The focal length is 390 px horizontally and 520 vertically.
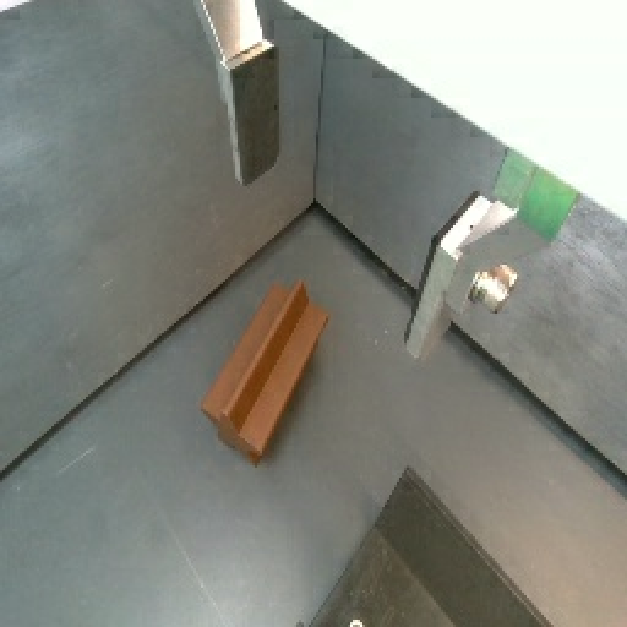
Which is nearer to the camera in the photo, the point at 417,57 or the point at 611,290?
the point at 417,57

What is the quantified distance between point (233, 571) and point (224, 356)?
0.13 meters

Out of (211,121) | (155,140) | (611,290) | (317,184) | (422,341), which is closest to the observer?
(422,341)

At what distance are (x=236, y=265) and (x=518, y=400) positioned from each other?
26.1cm

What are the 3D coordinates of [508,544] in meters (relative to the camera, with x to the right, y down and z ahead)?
(0.140, 0.118, 0.262)

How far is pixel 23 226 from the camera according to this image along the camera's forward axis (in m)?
0.28

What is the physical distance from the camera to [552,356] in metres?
0.30

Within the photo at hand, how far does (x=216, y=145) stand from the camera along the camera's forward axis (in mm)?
349

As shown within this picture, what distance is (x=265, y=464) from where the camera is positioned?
0.29 meters

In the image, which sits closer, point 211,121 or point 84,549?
point 84,549

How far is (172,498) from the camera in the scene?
27.6cm

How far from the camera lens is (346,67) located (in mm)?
391

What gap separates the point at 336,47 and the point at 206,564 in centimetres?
37.7

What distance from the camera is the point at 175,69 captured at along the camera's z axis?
0.33m

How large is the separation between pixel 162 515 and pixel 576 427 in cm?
31.1

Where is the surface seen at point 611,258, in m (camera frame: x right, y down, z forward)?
(0.226, -0.032, 0.281)

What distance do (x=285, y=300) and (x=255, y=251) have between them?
0.08m

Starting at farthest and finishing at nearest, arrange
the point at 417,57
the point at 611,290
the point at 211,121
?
the point at 211,121 > the point at 611,290 > the point at 417,57

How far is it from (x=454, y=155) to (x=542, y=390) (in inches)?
6.49

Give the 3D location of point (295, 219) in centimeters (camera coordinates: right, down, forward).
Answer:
(-1.1, -7.7, 40.4)

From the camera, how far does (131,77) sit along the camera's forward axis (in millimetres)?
310

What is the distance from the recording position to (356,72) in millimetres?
386

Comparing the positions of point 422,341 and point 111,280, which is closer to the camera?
point 422,341
